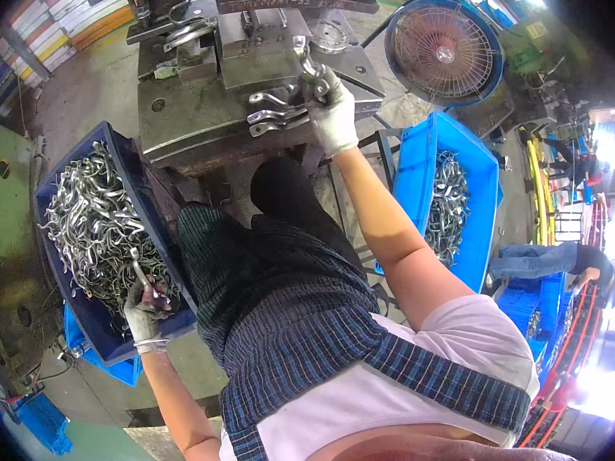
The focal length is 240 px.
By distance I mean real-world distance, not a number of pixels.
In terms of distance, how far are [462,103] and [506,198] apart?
1.37m

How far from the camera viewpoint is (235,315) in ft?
1.34

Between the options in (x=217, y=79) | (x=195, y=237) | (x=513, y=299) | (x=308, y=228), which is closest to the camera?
(x=217, y=79)

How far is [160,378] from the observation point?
26.0 centimetres

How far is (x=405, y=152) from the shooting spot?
0.64 meters

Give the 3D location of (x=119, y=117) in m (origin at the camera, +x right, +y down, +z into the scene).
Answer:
(-0.940, -0.557, 0.796)

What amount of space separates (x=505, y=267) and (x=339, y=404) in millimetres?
2019

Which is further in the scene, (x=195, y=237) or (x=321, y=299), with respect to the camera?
(x=195, y=237)

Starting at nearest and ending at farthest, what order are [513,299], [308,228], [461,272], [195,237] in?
[195,237], [308,228], [461,272], [513,299]

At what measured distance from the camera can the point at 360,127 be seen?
125.3 cm

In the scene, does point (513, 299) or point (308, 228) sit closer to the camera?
point (308, 228)

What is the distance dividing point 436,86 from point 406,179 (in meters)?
0.46

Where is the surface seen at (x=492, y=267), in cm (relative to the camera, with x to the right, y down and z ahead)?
(151.1, 31.7, 147.8)

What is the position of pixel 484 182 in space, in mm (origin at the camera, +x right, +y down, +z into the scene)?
(607, -159, 631)

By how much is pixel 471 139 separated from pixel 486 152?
0.08 meters

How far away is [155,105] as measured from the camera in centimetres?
27.4

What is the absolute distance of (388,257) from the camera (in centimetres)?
33.3

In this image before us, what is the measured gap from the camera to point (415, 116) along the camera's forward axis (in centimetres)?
124.0

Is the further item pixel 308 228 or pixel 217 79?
pixel 308 228

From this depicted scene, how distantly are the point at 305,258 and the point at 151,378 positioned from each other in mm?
366

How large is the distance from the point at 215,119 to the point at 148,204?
1.116 ft

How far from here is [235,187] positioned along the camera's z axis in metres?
1.04

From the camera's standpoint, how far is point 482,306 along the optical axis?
187 millimetres
